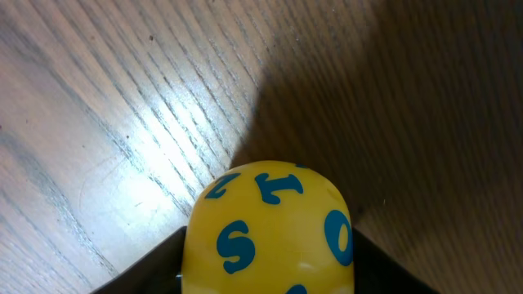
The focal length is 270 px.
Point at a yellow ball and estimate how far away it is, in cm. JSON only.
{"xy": [270, 235], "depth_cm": 7.0}
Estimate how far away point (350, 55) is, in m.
0.10
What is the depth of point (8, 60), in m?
0.11
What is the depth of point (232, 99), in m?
0.11
